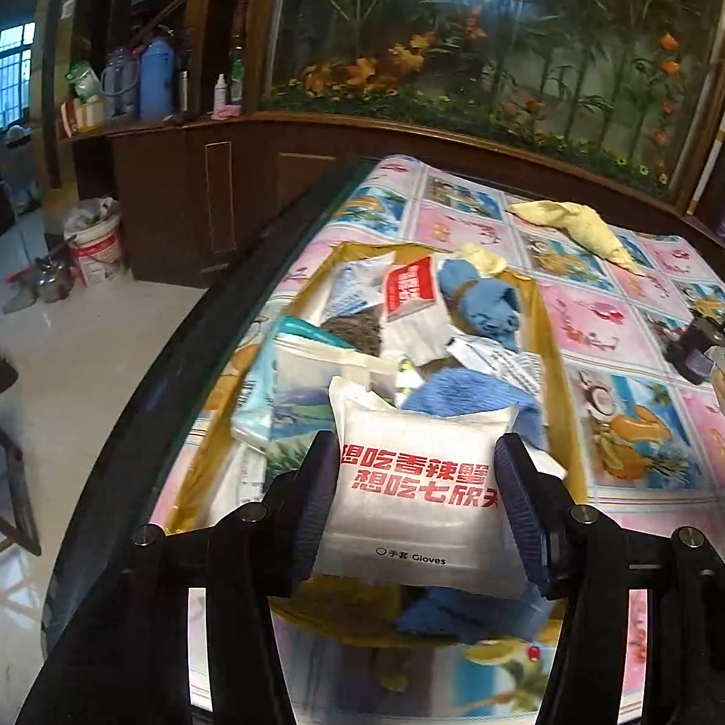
<question>Please tell me how long the blue towel at [490, 303] is. In meters, please. Just the number.</question>
<answer>0.066</answer>
<question>What's the camera depth reading for the pale yellow cloth at [582, 223]? In meters, please. Just the number.</question>
<answer>0.522</answer>
